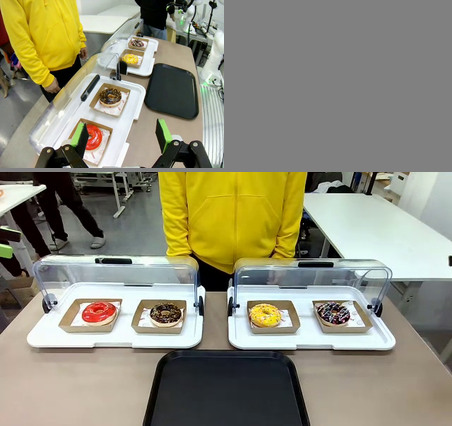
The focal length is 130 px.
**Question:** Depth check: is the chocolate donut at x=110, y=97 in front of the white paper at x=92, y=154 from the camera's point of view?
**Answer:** no

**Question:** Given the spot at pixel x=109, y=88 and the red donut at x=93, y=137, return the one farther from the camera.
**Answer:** the spot at pixel x=109, y=88

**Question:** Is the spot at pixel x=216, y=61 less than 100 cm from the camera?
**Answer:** yes

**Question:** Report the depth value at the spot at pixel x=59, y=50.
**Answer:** 62.9 cm

